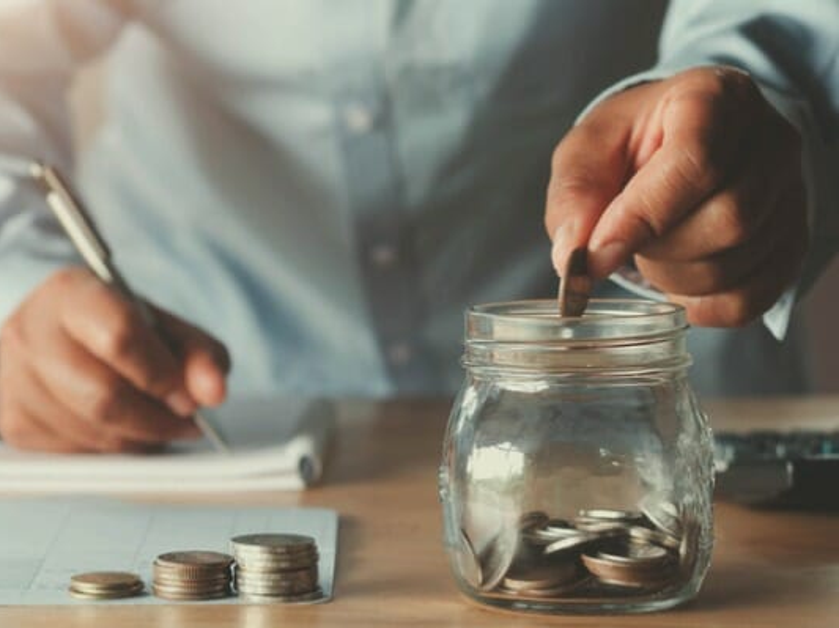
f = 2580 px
Query: distance camera the paper seen at 7,545
[mm]
Result: 963
Query: What depth would a depth sensor at the camera report for the notebook seen at 177,468? [mm]
Result: 1107
Query: Which object lies further away from the lens, the silver pen seen at 104,263 or the glass jar seen at 576,460?
Result: silver pen
Query: Find the distance between point 268,249 and the camera. [mm]
Result: 1582
Query: What's the as-the-crow-flies distance from the paper seen at 7,545 to the notebook seen at 177,468? [mm]
Result: 157
Query: How long would a straight line from the glass jar seen at 576,460 to the silver pen seen at 104,263 be? [mm]
Result: 375
Query: Is it point 558,534 or point 24,446 that's farther from the camera?
Result: point 24,446
